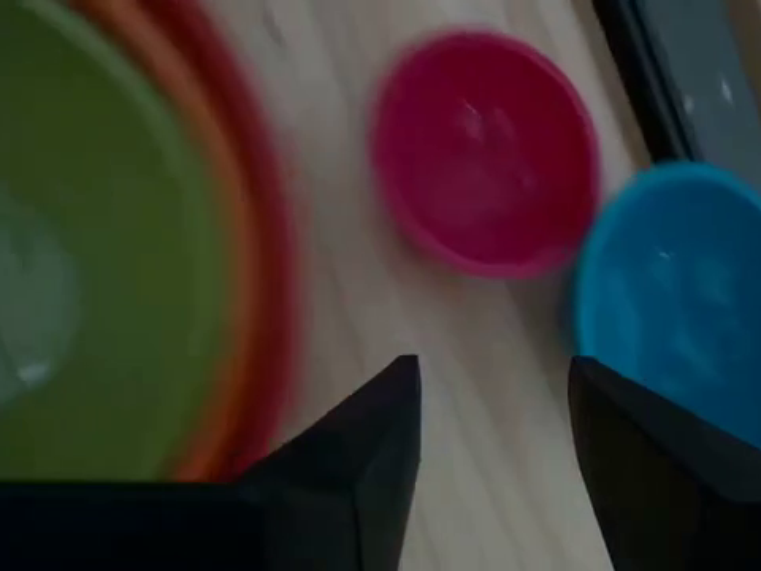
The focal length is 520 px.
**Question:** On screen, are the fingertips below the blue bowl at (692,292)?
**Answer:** yes

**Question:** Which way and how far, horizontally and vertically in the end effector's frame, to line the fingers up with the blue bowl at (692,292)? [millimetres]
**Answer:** 128 mm to the right; 48 mm down

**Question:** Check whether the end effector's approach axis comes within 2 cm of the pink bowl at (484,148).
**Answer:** no

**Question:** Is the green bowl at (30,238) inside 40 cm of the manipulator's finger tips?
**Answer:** yes

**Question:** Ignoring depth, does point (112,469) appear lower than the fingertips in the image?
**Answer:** yes

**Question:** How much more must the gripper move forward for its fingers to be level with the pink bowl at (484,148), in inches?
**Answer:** 7.4 in

